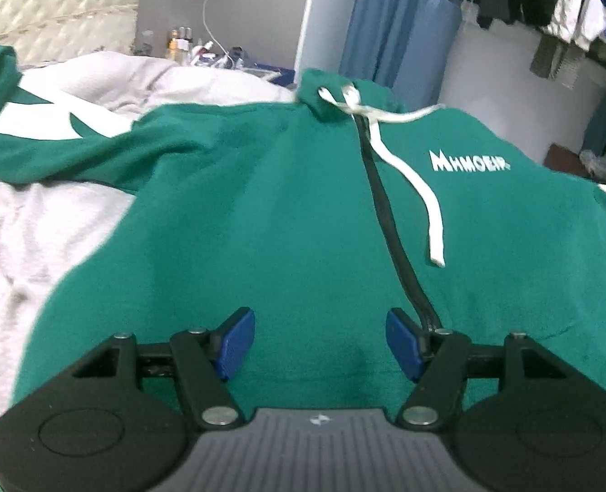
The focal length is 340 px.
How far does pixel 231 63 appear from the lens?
3.518 ft

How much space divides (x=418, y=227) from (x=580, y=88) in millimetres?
2214

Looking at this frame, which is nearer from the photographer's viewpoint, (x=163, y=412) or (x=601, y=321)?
(x=163, y=412)

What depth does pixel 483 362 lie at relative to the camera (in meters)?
0.09

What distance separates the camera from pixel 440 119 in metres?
0.47

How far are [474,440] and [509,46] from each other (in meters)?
2.21

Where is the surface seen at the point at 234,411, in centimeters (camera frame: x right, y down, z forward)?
(-1.5, 3.4, 6.4)

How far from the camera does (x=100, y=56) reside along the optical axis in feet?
1.47

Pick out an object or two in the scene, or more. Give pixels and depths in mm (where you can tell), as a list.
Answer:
- grey bed cover (18, 241)
- blue curtain (394, 19): 1560 mm
- green zip hoodie (276, 222): 267 mm

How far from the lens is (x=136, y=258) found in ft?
0.62

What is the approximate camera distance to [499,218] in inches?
11.48

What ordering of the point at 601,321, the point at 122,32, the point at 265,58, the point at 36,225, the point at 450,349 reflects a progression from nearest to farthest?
the point at 450,349 < the point at 601,321 < the point at 36,225 < the point at 122,32 < the point at 265,58

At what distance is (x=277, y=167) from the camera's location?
1.060 feet

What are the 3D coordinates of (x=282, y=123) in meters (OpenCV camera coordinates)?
(-0.029, -0.165, 0.434)

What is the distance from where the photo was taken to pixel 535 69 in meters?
1.33

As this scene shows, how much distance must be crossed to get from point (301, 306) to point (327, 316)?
0.02 meters

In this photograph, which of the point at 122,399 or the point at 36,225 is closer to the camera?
the point at 122,399

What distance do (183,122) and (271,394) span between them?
0.29 m
